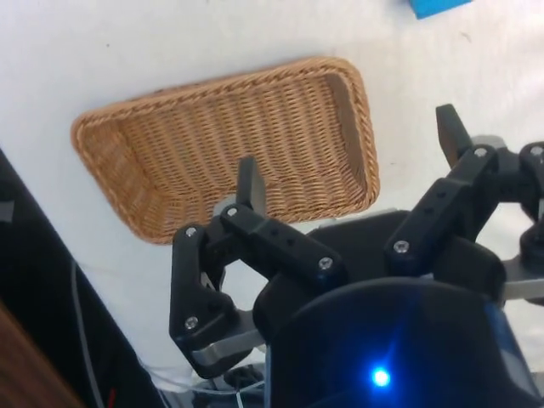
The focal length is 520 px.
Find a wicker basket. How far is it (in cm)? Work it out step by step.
Location: (161, 152)
Edge pixels: (99, 185), (371, 127)
Size in the image = √((371 − 99)² + (185 − 127)²) = 278 px
Actual size ≈ 29.4 cm
Distance = focal length × actual size / size in the image = 520 × 29.4 / 278 = 55.0 cm
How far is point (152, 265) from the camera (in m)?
0.74
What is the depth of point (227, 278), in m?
0.75
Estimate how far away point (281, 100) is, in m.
0.55
